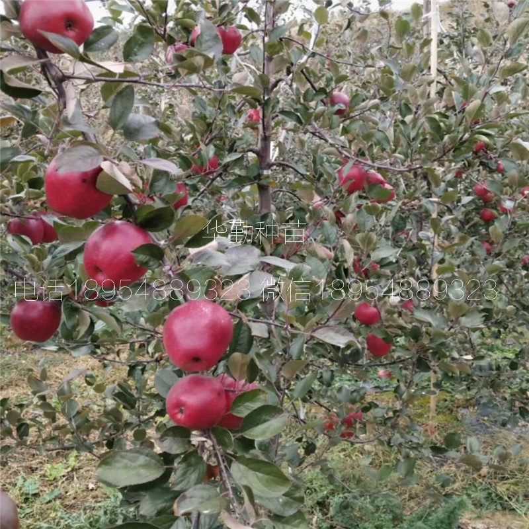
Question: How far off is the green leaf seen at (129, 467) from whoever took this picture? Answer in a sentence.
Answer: It's about 94.6 cm away.

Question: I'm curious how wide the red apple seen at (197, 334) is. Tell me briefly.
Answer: About 8.1 cm, judging by the image.

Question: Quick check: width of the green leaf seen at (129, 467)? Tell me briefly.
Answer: 3.8 cm or so.

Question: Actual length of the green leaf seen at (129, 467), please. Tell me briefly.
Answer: Looks like 7.4 cm.

